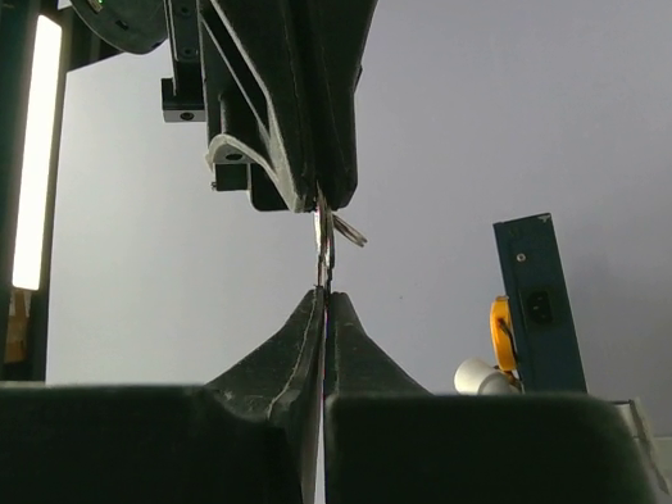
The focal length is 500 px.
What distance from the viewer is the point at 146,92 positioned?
101.4cm

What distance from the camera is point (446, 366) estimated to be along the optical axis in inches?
27.25

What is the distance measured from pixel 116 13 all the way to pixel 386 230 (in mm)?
560

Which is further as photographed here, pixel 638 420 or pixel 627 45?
pixel 627 45

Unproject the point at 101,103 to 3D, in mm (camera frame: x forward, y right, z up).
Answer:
(1062, -495, 315)

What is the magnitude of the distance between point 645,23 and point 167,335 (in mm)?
882

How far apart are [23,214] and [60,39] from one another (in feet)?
2.79

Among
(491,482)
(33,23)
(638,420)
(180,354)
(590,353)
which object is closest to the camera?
(491,482)

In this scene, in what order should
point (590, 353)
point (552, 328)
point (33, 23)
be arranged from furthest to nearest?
point (33, 23), point (590, 353), point (552, 328)

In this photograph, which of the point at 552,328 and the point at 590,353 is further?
the point at 590,353

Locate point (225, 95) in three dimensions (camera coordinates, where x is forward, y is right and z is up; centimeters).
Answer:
(18.5, -4.1, 5.8)

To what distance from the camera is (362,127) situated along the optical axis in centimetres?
80.8

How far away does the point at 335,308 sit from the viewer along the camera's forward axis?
12.7cm

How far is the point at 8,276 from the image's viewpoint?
1.73 meters

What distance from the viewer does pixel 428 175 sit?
2.460 ft

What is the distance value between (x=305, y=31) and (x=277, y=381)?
9.0 cm

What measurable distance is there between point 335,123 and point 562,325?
12.24 inches

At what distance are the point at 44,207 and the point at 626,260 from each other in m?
1.97

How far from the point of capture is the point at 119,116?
3.385 feet

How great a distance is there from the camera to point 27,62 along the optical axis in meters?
1.99

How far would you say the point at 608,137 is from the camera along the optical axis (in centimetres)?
65.9

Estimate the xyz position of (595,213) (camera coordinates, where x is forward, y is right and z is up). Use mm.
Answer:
(650, 343, 51)

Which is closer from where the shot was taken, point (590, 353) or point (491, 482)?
point (491, 482)
